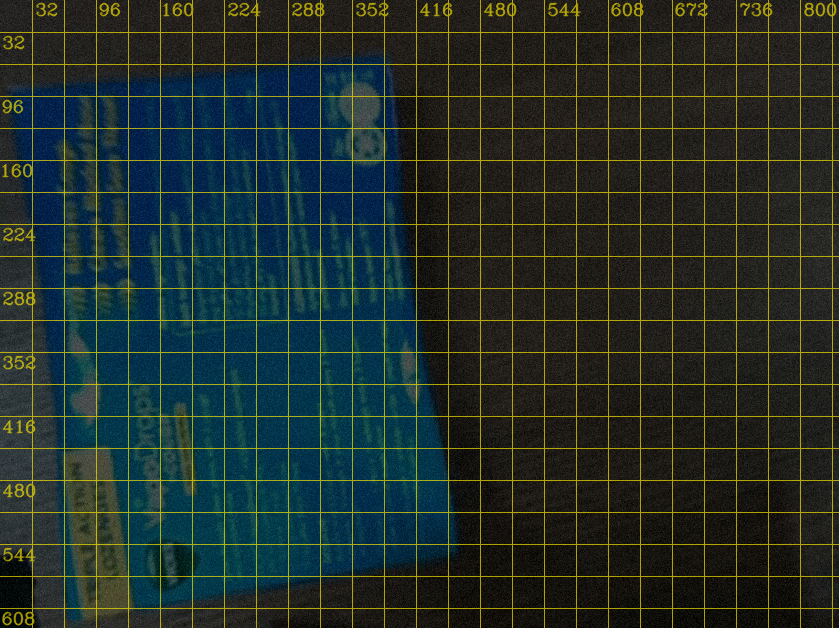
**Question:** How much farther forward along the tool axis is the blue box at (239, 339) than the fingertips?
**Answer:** 8.7 centimeters

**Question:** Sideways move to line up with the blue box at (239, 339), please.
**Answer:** 4.4 centimeters to the left

